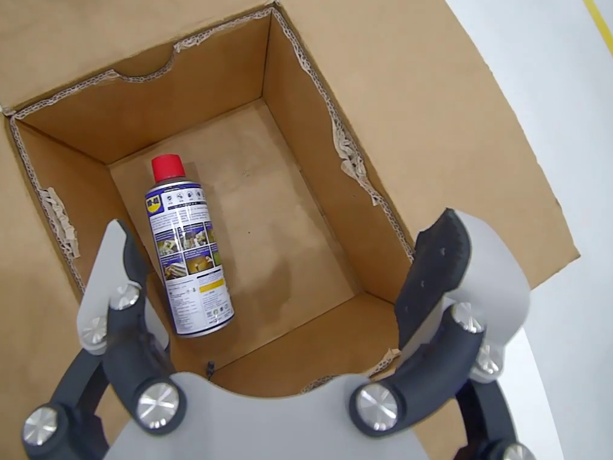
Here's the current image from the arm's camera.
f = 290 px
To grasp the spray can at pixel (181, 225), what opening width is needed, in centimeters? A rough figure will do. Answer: around 6 cm
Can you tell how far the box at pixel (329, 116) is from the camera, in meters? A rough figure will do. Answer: around 0.24 m
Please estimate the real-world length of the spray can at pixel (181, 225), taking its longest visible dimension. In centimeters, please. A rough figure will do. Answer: around 20 cm
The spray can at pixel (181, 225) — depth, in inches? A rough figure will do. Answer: around 12 in
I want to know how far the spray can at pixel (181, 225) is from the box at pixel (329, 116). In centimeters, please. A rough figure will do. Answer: around 18 cm
